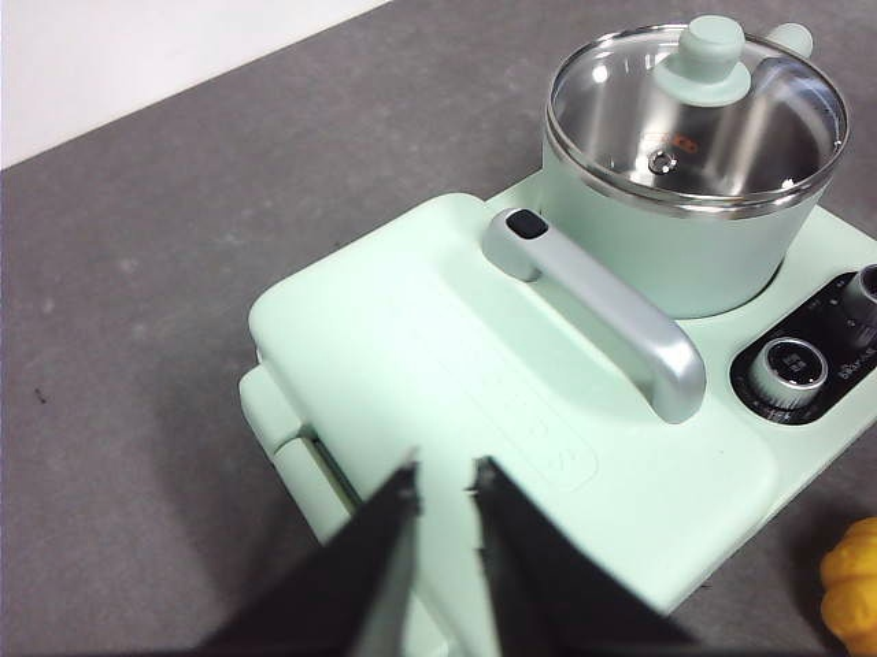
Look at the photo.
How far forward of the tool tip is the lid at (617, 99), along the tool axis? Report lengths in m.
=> about 0.277 m
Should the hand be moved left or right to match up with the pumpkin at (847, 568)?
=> right
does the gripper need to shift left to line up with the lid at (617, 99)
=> no
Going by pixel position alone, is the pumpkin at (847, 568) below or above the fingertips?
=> below
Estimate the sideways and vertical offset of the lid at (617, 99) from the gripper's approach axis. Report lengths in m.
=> right: 0.099 m, up: 0.070 m
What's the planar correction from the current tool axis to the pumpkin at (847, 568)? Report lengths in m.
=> right: 0.190 m, down: 0.139 m
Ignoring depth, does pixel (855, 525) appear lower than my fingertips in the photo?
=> yes
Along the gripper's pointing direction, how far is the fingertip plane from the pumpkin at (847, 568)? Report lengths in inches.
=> about 4.8 in
